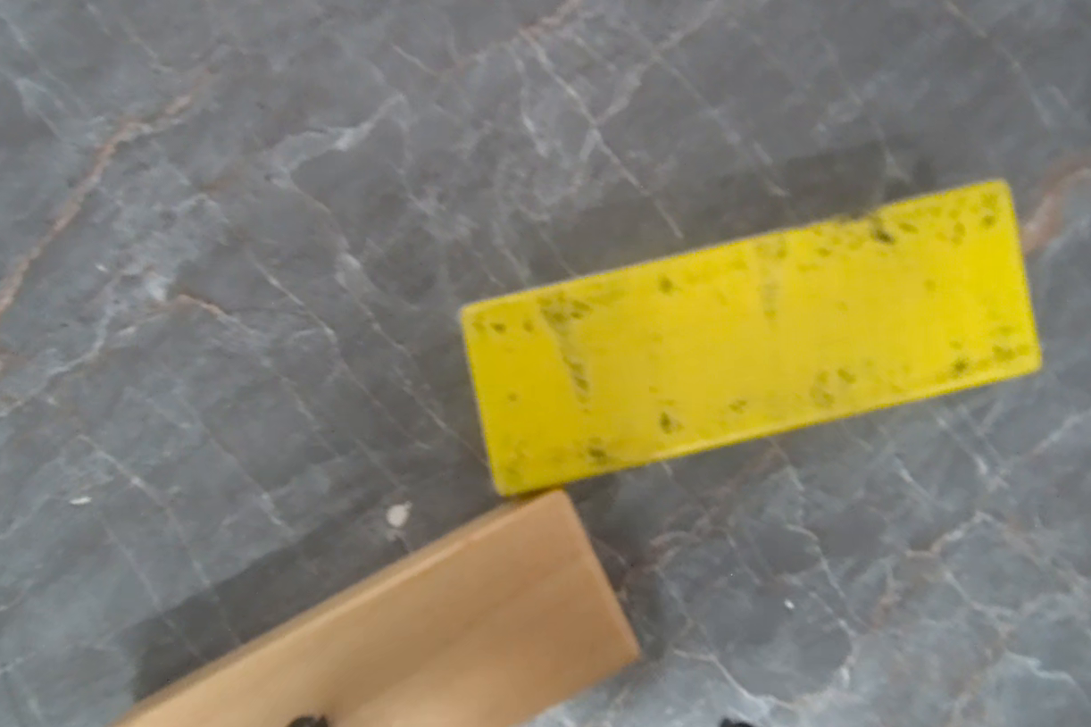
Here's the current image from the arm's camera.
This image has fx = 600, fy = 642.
Give me the longest visible dimension of the yellow block.
A) 0.05 m
B) 0.09 m
B

